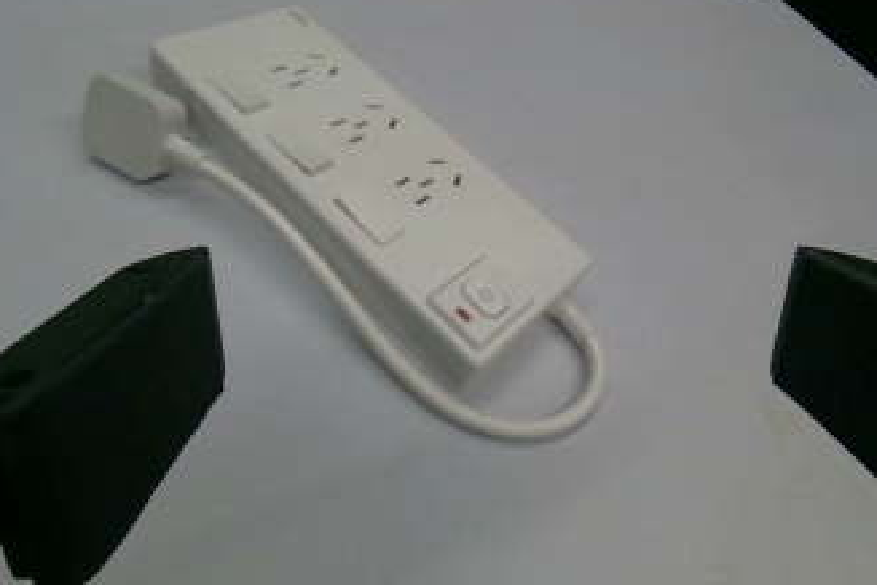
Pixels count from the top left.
the small white plug @ (132, 116) width	3.8 cm
estimated depth of the small white plug @ (132, 116)	23.3 cm
